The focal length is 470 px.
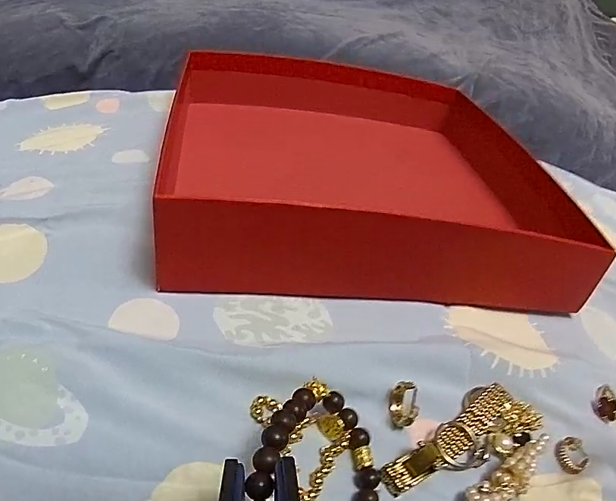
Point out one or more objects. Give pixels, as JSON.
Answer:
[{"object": "bead bracelet", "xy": [308, 449]}]

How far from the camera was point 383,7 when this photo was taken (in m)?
1.039

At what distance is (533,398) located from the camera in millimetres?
194

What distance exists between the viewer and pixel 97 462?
0.130 m

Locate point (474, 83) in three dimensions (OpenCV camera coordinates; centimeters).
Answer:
(32.7, -34.2, 85.2)

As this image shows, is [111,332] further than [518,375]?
No

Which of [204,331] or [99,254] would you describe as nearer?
[204,331]

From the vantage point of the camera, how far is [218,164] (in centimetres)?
29.9

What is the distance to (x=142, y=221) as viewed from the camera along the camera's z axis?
0.237 metres

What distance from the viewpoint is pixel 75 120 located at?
329 mm

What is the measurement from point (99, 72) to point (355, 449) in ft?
2.606

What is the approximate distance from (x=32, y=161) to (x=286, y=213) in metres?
0.199

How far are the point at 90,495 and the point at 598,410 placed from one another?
233mm

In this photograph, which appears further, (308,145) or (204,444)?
(308,145)

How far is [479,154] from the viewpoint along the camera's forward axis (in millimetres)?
371

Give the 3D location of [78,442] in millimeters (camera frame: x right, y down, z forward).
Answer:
(-77, 62, 134)

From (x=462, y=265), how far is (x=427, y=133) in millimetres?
237

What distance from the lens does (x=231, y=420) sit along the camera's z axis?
0.509 feet
